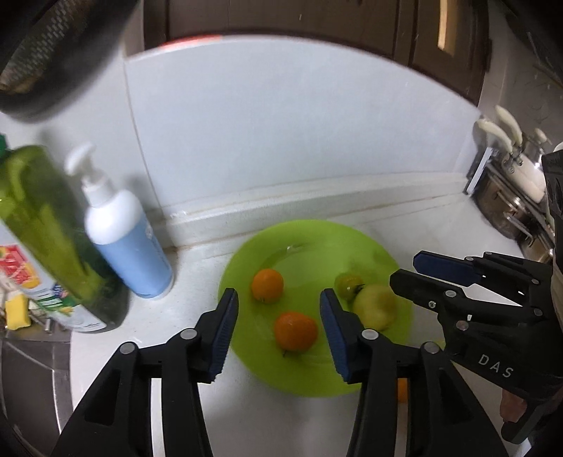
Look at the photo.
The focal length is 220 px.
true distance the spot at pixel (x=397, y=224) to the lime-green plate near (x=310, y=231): 17 centimetres
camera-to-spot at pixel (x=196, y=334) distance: 8 centimetres
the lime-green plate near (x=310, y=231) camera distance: 29 centimetres
